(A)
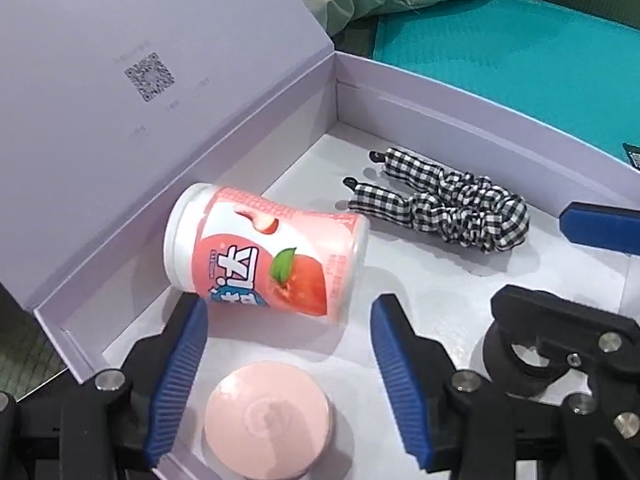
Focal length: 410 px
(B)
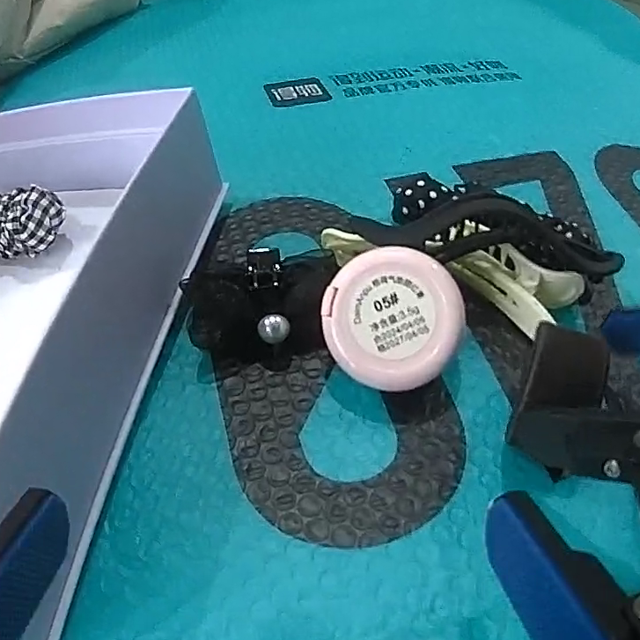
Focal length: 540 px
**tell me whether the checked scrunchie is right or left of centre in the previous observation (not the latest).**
Right

